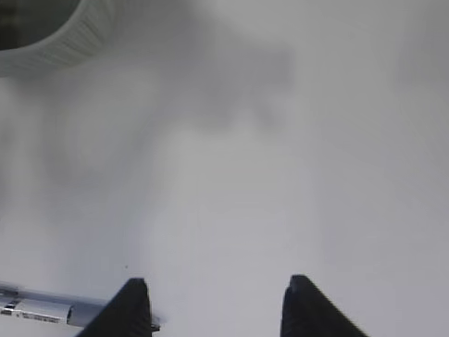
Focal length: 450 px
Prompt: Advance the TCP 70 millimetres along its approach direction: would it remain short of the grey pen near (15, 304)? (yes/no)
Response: yes

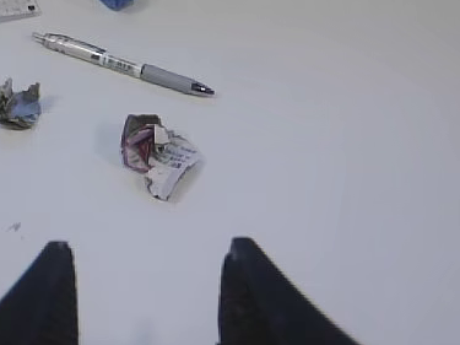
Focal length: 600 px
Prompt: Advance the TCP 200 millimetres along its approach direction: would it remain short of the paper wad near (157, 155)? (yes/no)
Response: yes

